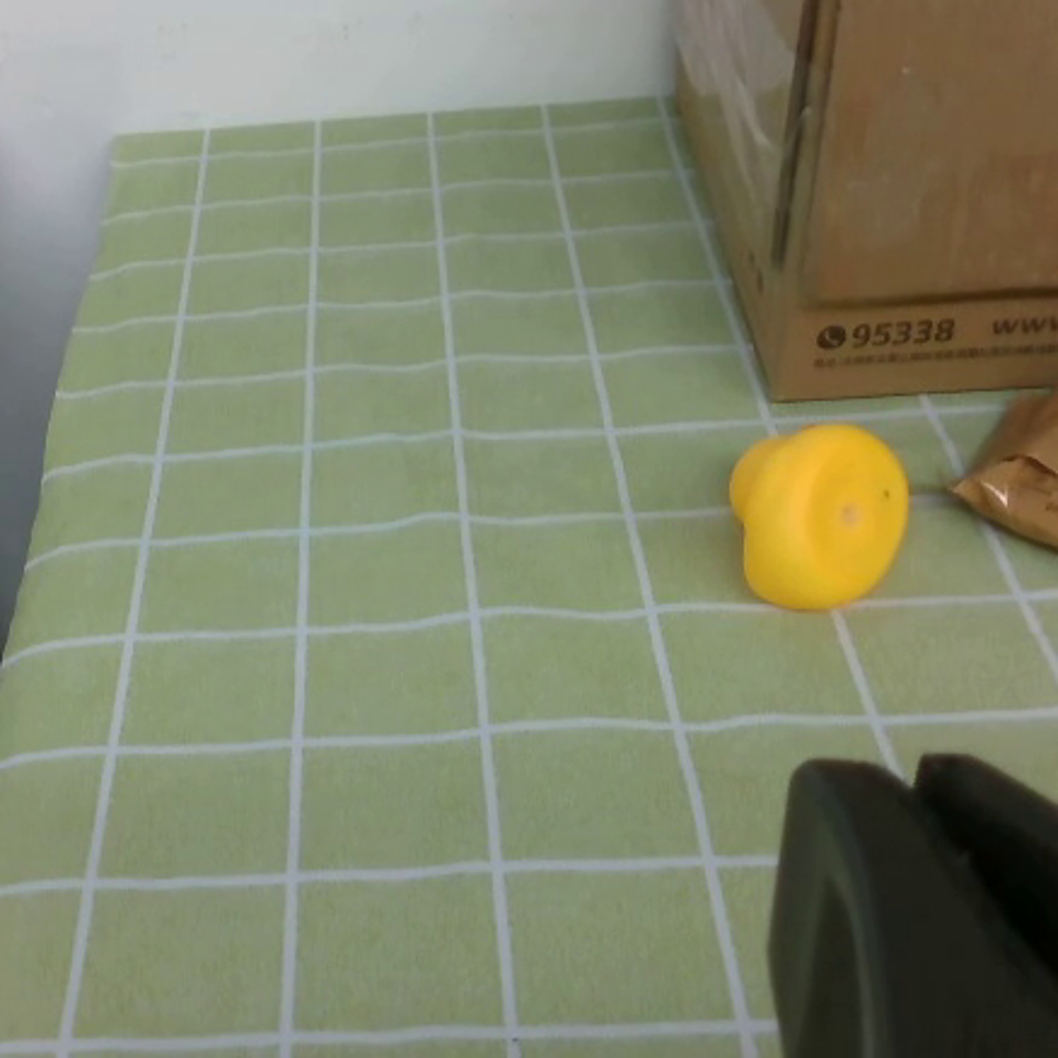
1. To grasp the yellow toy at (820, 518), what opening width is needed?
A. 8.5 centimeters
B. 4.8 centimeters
B. 4.8 centimeters
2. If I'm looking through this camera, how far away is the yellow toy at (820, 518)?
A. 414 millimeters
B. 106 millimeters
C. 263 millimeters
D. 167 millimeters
A. 414 millimeters
